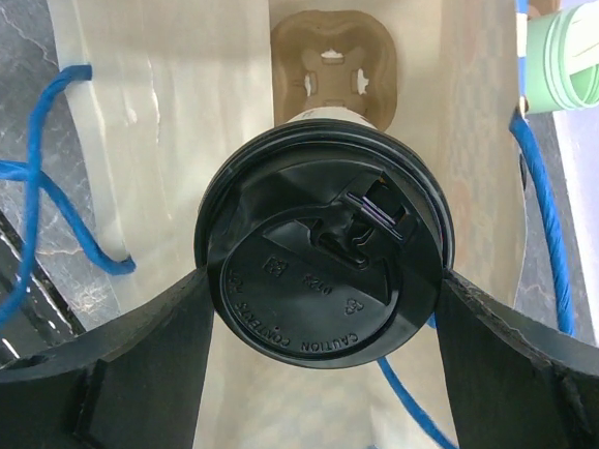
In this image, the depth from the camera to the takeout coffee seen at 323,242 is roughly 135 millimeters.
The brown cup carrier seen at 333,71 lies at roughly 377 millimeters from the camera.
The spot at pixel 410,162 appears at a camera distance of 135 millimeters.
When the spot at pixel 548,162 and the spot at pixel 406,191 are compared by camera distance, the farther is the spot at pixel 548,162.
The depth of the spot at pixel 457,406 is 117 millimeters.
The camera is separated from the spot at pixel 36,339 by 351 millimeters.
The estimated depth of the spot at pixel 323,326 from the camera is 145 millimeters.
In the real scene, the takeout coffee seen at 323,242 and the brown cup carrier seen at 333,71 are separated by 277 millimeters, point to point.
